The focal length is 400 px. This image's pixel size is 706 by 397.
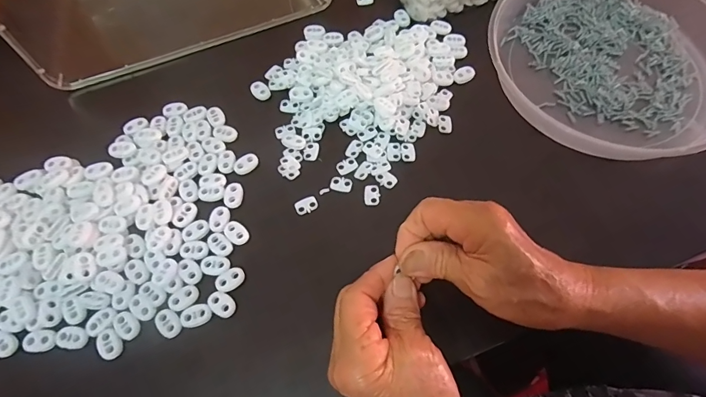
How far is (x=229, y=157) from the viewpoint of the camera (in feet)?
1.202

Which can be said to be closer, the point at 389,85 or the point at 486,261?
the point at 486,261

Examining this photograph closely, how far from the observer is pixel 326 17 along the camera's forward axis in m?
0.443

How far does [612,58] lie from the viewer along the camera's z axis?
39.1 cm

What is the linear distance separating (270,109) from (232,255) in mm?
146

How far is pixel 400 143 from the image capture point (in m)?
0.366

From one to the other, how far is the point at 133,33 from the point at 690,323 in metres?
0.623

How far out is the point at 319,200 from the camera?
34.8cm

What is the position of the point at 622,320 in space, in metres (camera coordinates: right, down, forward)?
(0.158, 0.071, 0.229)

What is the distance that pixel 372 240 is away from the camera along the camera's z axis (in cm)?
33.6

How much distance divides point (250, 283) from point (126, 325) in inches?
3.64

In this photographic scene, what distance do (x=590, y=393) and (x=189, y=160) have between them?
0.444 metres

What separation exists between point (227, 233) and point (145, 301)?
7.7 cm

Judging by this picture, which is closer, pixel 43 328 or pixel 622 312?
pixel 622 312

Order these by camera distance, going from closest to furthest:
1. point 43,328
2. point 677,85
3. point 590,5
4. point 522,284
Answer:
1. point 522,284
2. point 43,328
3. point 677,85
4. point 590,5

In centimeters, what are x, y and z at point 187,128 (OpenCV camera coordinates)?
(-15.3, -6.6, 38.2)

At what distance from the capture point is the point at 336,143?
37.0 centimetres

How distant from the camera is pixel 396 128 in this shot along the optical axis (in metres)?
0.370

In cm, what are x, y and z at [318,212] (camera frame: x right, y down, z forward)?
(-2.9, 1.2, 34.4)

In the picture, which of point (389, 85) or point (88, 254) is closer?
point (88, 254)

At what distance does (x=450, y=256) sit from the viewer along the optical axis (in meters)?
0.250

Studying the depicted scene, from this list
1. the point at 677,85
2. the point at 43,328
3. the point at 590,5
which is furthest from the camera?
the point at 590,5

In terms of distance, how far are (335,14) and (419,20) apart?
93mm
